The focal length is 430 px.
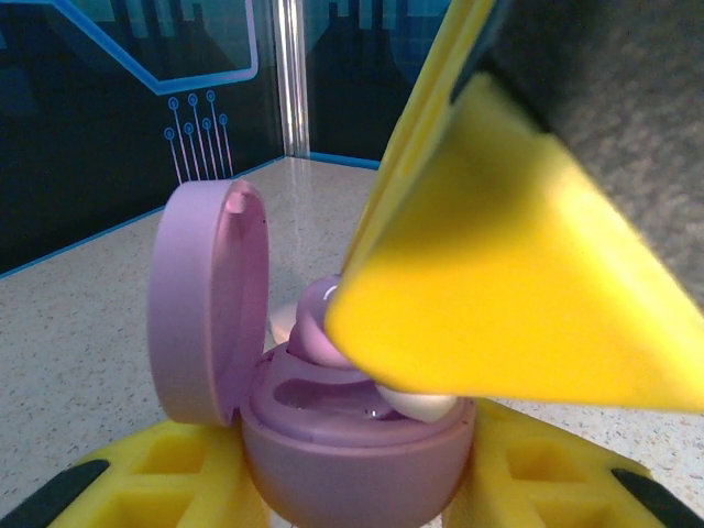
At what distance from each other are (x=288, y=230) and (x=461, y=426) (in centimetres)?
48.0

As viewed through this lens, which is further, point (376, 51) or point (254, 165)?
point (254, 165)

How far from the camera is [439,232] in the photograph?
35 mm

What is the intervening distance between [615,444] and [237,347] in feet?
0.904

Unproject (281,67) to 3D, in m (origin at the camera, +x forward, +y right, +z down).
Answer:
(0.782, -0.130, -0.359)

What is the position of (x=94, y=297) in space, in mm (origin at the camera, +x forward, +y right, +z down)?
(403, -245, 32)

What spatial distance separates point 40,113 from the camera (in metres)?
0.468

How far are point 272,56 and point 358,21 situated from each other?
16.6 cm

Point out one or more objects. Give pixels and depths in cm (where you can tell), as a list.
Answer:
- held earbud [319, 319]
- lid [210, 303]: 5.2 cm
- charging case [352, 440]: 5.6 cm

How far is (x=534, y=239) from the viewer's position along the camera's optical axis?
3.1cm

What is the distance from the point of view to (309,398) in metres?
0.064

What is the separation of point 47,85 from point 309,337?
1.840 feet

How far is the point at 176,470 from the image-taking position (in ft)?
0.224

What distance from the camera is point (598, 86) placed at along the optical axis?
2.6cm

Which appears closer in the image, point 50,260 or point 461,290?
point 461,290

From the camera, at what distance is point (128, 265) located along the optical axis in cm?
45.7

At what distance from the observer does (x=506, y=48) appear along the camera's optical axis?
2.7 centimetres
